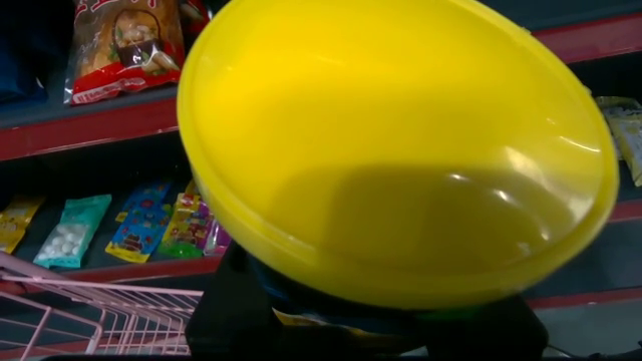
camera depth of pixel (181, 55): 42.3 centimeters
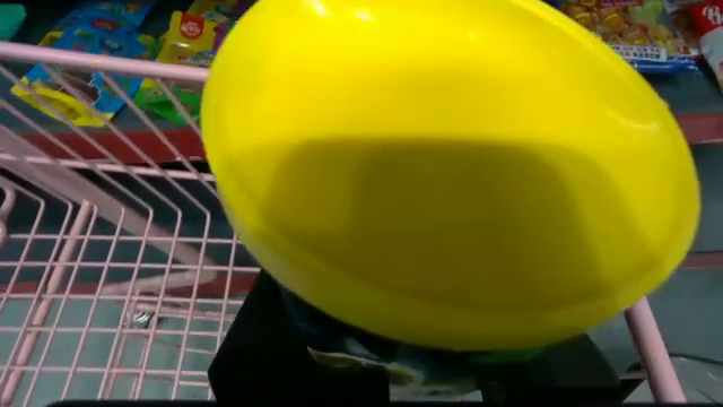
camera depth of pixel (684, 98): 44.3 centimeters
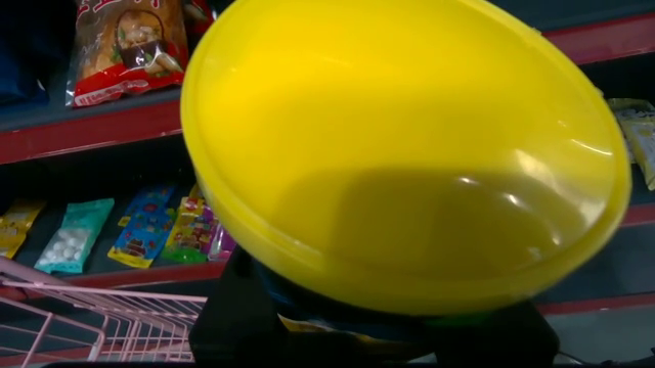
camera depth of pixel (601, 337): 94.6 centimeters
